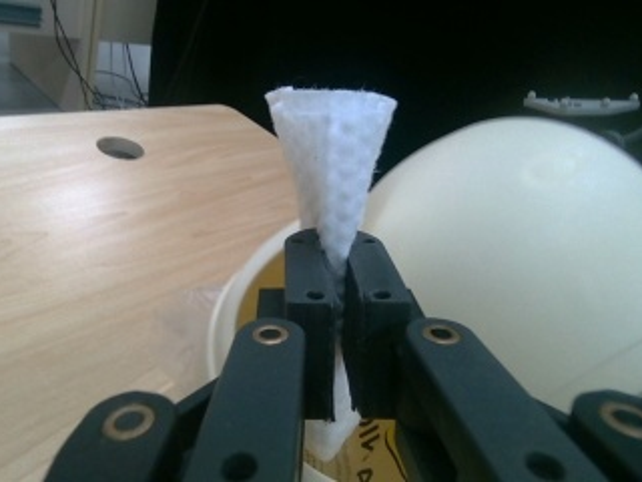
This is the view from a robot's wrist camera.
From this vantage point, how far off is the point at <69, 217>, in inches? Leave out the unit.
13

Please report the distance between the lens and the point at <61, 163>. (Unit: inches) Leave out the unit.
16

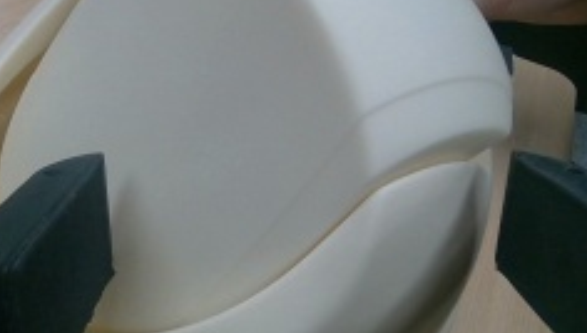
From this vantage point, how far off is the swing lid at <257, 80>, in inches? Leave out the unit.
4

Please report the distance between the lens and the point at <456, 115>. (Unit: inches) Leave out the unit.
4

